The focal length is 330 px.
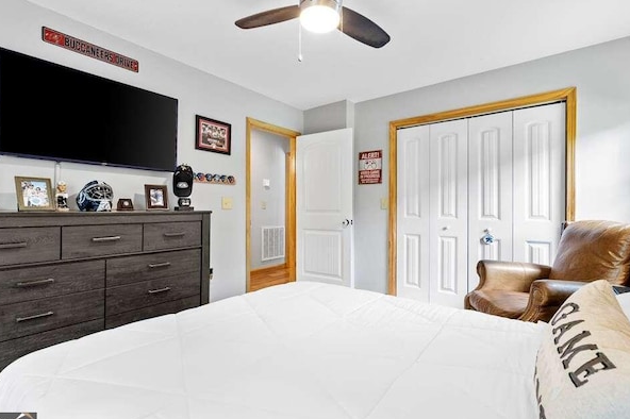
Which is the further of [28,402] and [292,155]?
[292,155]

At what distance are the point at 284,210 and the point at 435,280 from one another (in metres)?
3.18

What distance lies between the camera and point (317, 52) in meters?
2.65

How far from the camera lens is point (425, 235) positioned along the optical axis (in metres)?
3.39

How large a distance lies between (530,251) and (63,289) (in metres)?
3.41

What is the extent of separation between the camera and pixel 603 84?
252cm

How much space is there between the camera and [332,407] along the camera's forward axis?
0.69m

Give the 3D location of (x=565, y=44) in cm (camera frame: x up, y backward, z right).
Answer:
(128, -253, 193)

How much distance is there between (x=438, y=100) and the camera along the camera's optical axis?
130 inches

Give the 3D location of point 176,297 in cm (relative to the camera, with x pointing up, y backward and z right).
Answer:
(-63, -232, -100)

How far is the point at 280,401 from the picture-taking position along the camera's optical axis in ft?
2.34

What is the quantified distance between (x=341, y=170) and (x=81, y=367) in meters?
3.10

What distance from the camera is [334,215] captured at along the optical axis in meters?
3.75

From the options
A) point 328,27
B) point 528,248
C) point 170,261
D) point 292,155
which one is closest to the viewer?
point 328,27

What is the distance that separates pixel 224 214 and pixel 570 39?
3201 mm

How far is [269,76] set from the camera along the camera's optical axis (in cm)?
312

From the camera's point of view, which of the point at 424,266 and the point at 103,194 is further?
the point at 424,266

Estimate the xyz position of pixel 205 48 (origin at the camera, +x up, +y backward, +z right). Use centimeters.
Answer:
(130, -259, -88)

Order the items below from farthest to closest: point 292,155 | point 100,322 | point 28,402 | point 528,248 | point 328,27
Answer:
point 292,155
point 528,248
point 100,322
point 328,27
point 28,402

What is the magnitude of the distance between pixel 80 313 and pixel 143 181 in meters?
1.11

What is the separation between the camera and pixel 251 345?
101 centimetres

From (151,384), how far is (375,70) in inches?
116

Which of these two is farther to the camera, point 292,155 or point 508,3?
point 292,155
